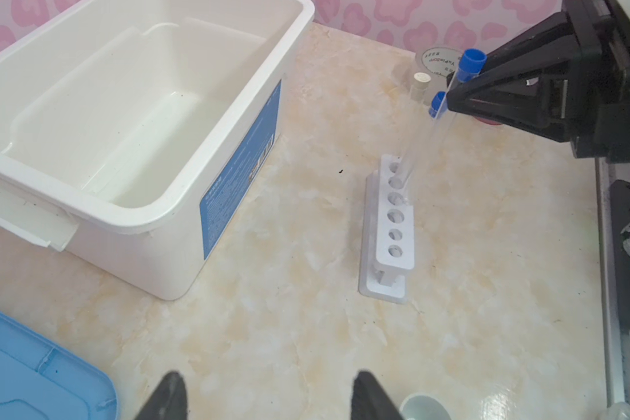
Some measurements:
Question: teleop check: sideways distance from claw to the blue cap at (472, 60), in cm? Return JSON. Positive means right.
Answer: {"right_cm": 15}

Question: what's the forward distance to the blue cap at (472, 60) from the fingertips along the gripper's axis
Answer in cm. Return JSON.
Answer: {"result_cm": 21}

